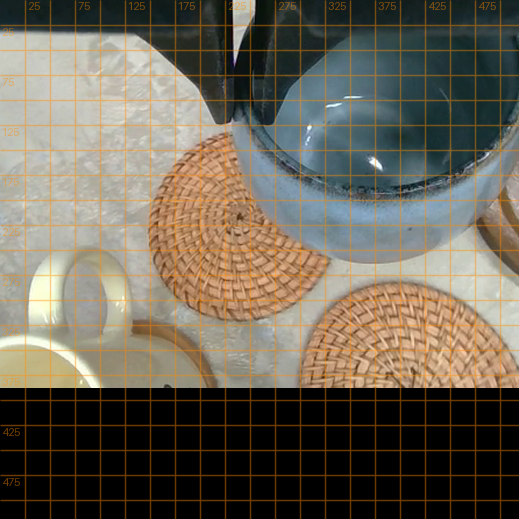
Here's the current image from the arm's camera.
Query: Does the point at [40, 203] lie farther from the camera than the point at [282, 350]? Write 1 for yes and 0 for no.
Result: 1
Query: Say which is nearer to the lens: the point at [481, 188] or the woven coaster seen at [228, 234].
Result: The point at [481, 188].
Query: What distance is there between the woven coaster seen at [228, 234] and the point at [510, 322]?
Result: 5.7 in.
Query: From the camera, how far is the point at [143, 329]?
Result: 9.8 in.
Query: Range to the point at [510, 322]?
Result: 8.7 in.
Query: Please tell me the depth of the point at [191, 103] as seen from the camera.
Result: 11.4 in.
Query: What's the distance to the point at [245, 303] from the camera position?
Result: 9.6 in.
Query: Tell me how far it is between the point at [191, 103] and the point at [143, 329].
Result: 5.5 in.
